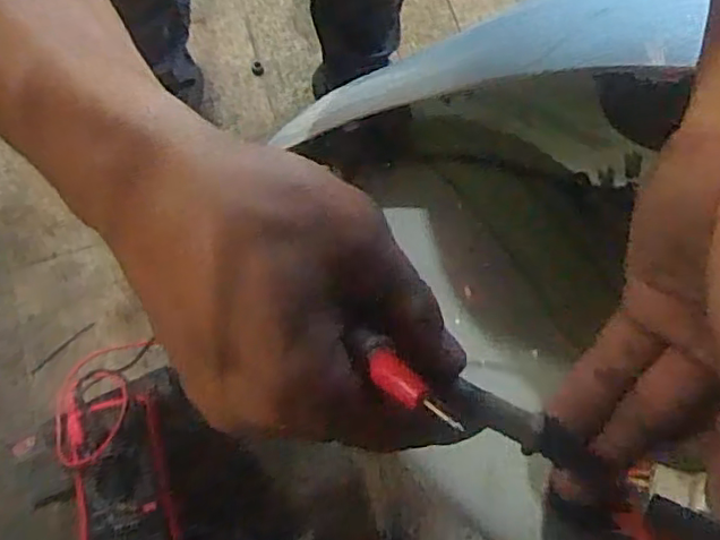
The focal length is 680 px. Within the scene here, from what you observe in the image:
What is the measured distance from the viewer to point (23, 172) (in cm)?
91.1

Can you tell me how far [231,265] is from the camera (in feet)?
0.589

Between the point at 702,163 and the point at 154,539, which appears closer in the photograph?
the point at 702,163

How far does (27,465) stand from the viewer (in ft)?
2.214

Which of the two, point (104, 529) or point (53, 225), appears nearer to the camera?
point (104, 529)

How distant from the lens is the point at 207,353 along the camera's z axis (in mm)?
183

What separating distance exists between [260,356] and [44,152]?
0.086m

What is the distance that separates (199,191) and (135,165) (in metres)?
0.019

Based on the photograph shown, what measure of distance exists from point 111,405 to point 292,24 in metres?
0.596

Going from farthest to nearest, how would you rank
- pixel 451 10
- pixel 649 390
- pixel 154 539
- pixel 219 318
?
pixel 451 10 → pixel 154 539 → pixel 649 390 → pixel 219 318

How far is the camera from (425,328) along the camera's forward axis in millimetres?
208

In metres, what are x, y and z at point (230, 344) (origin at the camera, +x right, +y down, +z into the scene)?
(-0.034, 0.020, 0.181)

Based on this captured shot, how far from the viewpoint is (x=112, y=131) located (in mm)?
182

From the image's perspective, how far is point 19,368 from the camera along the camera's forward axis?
0.840 metres

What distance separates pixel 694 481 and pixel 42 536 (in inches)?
32.30

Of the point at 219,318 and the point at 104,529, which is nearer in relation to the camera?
the point at 219,318

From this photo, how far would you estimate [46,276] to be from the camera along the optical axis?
0.876 meters

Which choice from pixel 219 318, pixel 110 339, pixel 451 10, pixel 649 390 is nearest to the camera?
pixel 219 318

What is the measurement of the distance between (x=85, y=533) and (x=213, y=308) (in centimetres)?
56.1

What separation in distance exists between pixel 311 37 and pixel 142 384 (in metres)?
0.557

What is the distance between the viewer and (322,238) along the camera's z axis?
0.622ft

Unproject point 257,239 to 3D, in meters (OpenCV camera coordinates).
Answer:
(-0.028, -0.008, 0.182)

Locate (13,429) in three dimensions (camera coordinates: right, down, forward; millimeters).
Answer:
(-412, 189, 810)
